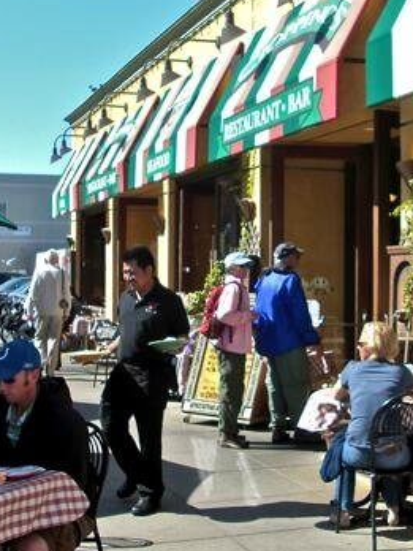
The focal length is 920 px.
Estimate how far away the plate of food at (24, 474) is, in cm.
396.7
